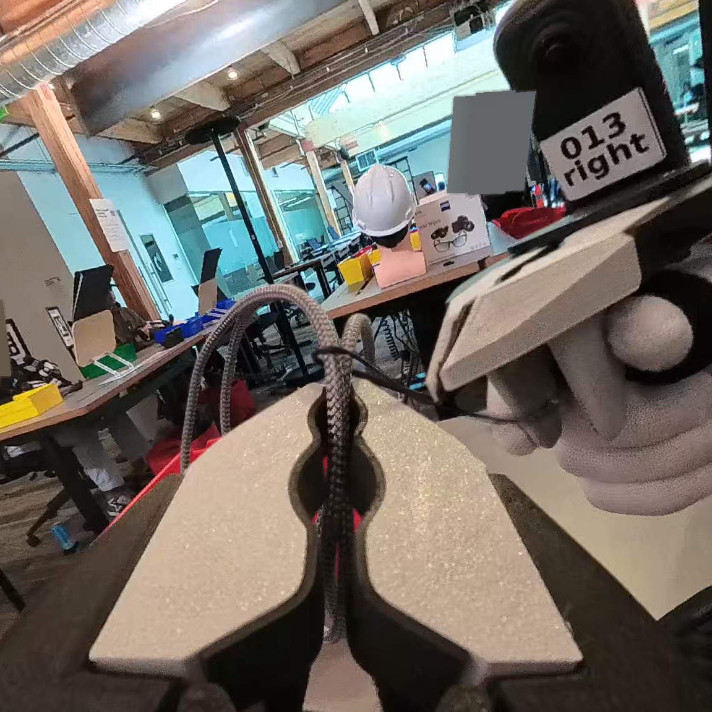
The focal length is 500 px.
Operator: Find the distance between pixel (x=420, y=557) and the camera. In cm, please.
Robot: Looks like 7.3 centimetres.
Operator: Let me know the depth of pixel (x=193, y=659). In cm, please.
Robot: 5.7 centimetres or so.
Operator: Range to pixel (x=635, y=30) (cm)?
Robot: Roughly 19.8 centimetres from the viewpoint.
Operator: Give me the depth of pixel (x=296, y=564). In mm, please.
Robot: 71 millimetres, roughly.
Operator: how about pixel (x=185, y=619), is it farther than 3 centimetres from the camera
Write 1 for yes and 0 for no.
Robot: 1
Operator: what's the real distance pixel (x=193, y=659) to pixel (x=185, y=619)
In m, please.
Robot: The distance is about 0.006 metres.
